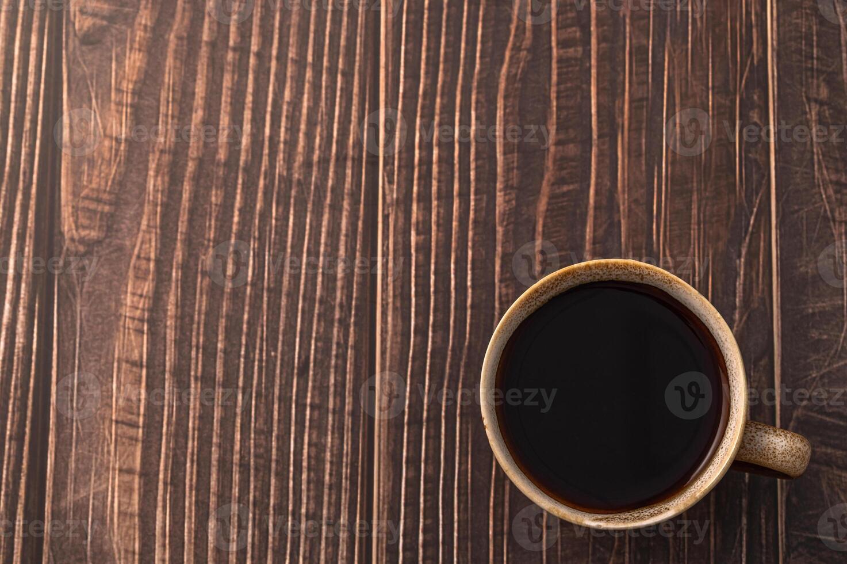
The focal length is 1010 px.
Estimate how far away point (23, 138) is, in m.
0.39
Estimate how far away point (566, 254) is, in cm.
37.7
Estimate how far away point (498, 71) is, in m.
0.38
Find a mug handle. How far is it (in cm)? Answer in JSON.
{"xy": [771, 451], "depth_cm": 32.7}
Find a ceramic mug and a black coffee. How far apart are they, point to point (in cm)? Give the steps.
Ceramic mug: at (737, 429), depth ≈ 32.5 cm
Black coffee: at (612, 397), depth ≈ 34.3 cm
Difference in the image plane ≈ 3.8 cm
Depth difference = 34.3 − 32.5 = 1.8 cm
Distance = √(difference in the image plane² + depth difference²) = √(3.8² + 1.8²) = 4.2 cm
